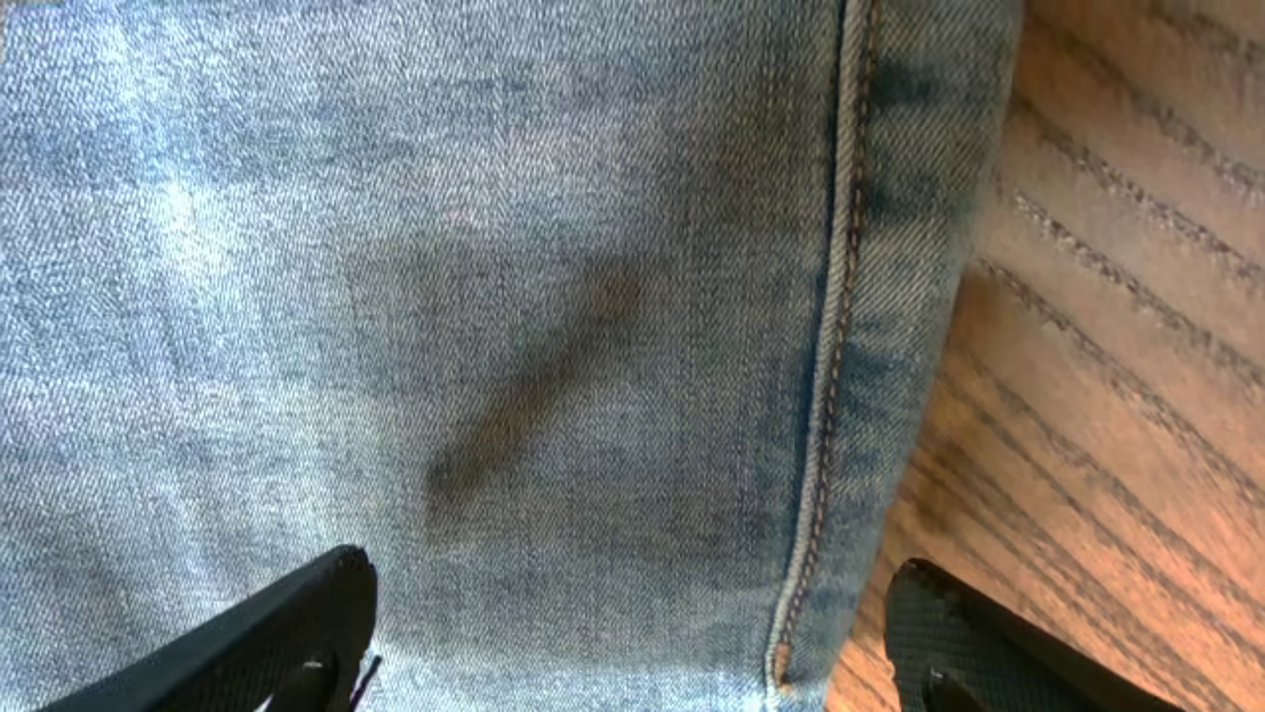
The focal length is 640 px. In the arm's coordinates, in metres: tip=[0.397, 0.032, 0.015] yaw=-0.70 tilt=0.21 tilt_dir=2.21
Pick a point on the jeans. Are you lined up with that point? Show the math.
Jeans: at (481, 269)
Spot straight below the gripper: (645, 528)
Gap right in the picture: about -0.025 m
Gap up in the picture: about 0.043 m
Picture right, in the arm's axes = (cos(yaw), sin(yaw)) = (cos(-0.70), sin(-0.70)) = (0.765, -0.644)
Picture up, in the arm's axes = (-sin(yaw), cos(yaw)) = (0.644, 0.765)
Move = gap right * picture right + gap up * picture up = -0.025 * (0.765, -0.644) + 0.043 * (0.644, 0.765) = (0.009, 0.049) m
Target = tip + move = (0.397, 0.032) + (0.009, 0.049) = (0.406, 0.081) m
Distance to move = sqrt(0.009^2 + 0.049^2) = 0.050 m
Lined up (within 0.02 m)? 0.050 >= 0.02, so no
